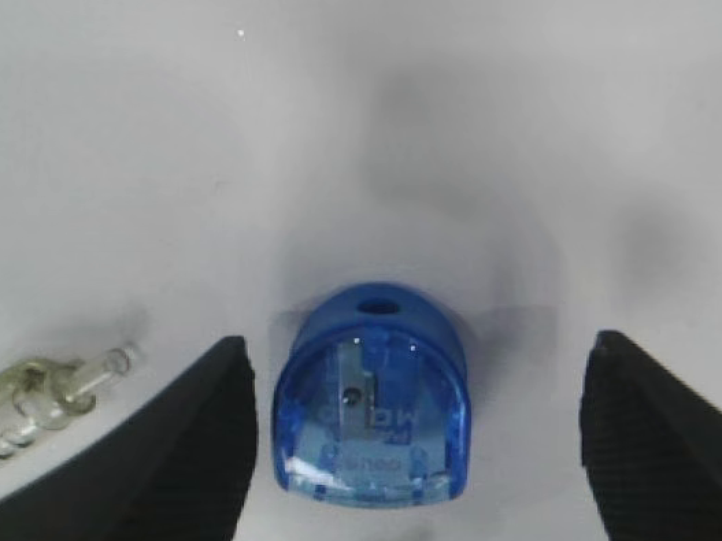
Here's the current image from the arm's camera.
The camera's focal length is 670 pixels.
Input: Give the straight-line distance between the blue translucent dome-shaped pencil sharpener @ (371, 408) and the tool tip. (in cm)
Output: 1.2 centimetres
